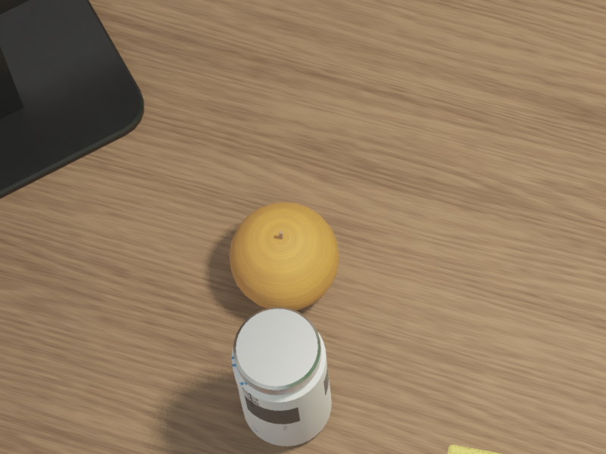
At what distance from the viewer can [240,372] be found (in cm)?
144.4

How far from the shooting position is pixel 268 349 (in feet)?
4.740

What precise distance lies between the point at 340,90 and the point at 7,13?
10.27 inches

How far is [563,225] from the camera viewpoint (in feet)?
5.259

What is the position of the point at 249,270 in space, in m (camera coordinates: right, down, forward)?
(-0.037, 0.030, 1.538)

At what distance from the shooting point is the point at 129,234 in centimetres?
161.7

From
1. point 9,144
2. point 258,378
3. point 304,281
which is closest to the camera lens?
point 258,378

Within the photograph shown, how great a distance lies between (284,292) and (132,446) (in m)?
0.154

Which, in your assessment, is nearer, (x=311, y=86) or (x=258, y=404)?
(x=258, y=404)

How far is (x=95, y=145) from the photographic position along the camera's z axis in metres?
1.636

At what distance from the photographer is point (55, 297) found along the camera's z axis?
5.253ft

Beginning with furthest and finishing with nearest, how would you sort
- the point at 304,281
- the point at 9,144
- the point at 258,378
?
the point at 9,144, the point at 304,281, the point at 258,378

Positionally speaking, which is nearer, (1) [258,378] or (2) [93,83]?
(1) [258,378]

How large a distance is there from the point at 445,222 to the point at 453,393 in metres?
0.131

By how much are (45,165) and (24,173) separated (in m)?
0.017

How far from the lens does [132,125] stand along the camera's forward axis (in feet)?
5.385

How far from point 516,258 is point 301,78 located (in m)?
0.215

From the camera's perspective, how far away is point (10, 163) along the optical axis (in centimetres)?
163.3

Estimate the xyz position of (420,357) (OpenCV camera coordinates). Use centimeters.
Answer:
(8.4, 9.3, 157.0)

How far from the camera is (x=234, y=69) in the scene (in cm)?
166.4

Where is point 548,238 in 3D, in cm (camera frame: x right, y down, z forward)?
(17.8, 0.8, 160.0)

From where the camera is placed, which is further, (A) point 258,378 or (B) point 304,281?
(B) point 304,281
